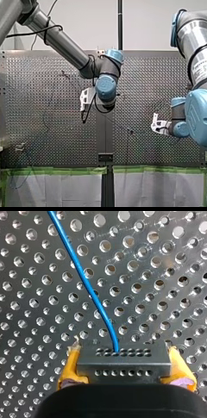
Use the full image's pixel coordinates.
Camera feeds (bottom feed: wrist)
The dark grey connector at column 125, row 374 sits 11.3 cm from the camera.
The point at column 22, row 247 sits 23.4 cm from the camera.
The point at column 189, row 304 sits 22.8 cm from the camera.
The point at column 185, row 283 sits 22.1 cm from the camera.
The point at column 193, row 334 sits 23.7 cm from the camera.
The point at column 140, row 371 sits 11.1 cm from the camera.
